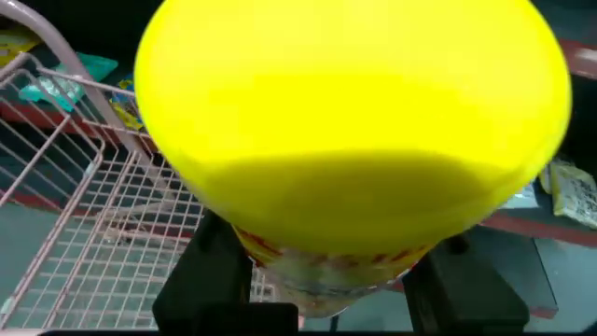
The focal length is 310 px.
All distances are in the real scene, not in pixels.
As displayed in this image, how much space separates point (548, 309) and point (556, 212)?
0.548 metres

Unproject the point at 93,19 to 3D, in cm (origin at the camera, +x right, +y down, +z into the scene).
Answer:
(-54.3, -39.8, 78.9)

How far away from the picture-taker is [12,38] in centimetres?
82.0

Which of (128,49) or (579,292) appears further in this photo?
(579,292)

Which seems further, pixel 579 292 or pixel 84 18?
pixel 579 292

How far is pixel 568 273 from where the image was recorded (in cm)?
132.8

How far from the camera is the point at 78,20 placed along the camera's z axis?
0.794 meters

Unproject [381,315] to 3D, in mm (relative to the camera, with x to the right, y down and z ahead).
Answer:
(269, 483, 1027)

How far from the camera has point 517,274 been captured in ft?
3.814

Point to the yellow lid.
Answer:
(354,121)

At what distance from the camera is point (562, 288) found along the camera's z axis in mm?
1280

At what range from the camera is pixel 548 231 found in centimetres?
79.0

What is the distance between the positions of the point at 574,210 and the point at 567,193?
50 mm

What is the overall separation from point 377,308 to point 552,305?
65.2cm

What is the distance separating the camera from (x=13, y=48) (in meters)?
0.803

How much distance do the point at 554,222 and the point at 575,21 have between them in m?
0.510

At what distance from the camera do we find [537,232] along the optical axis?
78.8 cm
